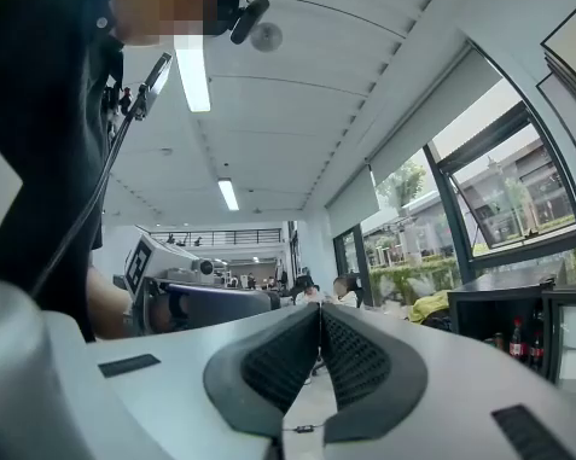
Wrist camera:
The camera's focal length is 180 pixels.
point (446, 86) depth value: 0.86 m
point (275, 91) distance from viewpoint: 1.51 m
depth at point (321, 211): 3.73 m
